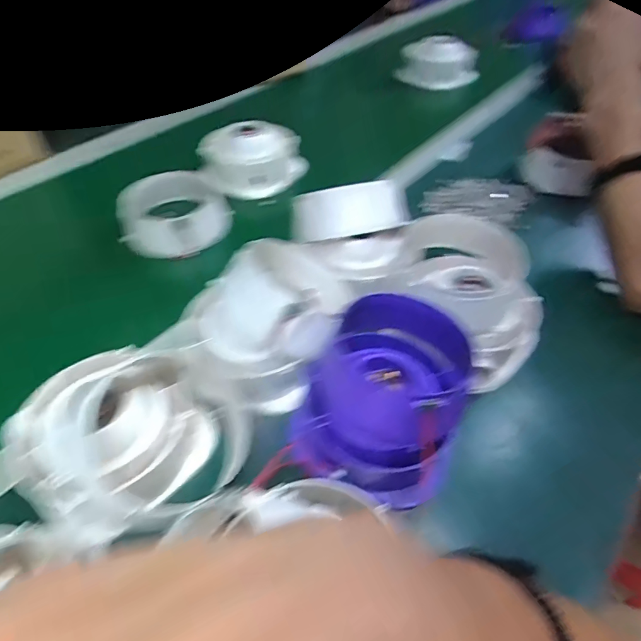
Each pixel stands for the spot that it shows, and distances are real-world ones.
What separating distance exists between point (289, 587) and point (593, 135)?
24.40 inches

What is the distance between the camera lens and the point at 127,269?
82.9cm

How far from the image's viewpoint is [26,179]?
65.4 cm

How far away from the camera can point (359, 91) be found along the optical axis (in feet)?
3.410

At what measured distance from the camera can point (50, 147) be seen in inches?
27.56

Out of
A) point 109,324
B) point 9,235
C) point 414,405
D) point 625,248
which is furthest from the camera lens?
point 109,324

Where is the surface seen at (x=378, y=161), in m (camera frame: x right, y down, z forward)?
(0.142, -0.387, 1.057)

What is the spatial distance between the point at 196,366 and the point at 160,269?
53.4 cm

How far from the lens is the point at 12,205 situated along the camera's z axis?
694 mm

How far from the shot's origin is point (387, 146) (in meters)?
1.033

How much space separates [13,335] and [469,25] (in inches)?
52.27

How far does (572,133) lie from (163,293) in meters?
0.742

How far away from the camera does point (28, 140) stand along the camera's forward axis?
659 mm

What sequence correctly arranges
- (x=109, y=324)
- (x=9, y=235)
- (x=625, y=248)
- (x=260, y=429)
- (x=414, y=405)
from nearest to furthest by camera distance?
(x=414, y=405), (x=260, y=429), (x=625, y=248), (x=9, y=235), (x=109, y=324)

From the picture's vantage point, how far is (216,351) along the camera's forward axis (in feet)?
1.283

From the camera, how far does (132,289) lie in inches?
33.22

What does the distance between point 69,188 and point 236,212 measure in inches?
12.80

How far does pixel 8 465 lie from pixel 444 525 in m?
1.004

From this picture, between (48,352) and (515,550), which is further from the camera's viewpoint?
(515,550)

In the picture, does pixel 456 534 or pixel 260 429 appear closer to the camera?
pixel 260 429

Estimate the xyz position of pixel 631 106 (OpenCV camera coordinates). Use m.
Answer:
(0.340, -0.234, 0.473)

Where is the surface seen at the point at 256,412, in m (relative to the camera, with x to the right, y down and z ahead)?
(-0.057, 0.083, 0.387)

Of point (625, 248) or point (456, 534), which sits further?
point (456, 534)
